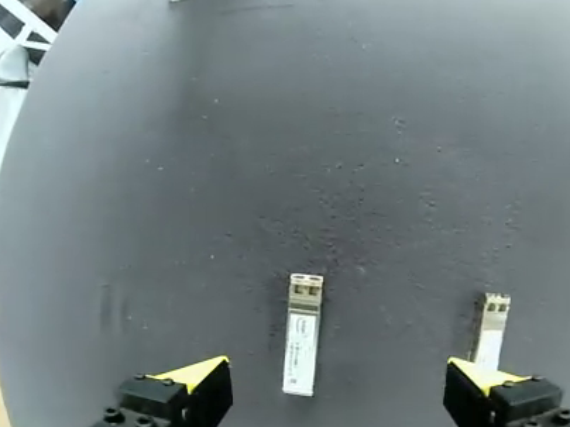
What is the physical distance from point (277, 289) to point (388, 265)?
5.3 cm

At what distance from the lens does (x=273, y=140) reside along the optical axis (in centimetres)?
15.0

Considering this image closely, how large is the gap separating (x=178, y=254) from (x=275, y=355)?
0.234 ft

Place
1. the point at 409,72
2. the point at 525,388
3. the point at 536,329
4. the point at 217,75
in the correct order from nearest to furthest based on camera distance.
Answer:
the point at 525,388 → the point at 536,329 → the point at 409,72 → the point at 217,75

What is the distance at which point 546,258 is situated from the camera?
11.0 cm

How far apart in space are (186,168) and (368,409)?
156 mm

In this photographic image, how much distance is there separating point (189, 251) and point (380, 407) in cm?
12.3

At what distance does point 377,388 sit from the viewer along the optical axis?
116mm

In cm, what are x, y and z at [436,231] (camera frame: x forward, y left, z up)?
(12.6, -7.0, -0.7)

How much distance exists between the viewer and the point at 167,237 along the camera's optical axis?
0.151 metres

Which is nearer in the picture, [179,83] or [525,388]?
[525,388]

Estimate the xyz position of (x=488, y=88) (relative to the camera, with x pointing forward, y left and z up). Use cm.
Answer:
(13.5, -11.5, 8.1)

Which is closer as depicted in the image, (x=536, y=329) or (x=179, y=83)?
(x=536, y=329)

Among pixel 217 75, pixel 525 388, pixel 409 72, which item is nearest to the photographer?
pixel 525 388

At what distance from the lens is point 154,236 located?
0.503ft

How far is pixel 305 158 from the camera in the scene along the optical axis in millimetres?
145

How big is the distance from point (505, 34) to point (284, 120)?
0.174 m

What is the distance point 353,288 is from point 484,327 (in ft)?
0.216

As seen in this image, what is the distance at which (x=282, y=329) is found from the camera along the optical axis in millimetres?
130

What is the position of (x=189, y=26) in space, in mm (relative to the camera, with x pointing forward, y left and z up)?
(186, 78, 144)

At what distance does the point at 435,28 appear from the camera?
14.9 cm

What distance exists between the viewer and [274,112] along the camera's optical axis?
0.154 m

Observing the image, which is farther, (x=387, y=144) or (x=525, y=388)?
(x=387, y=144)
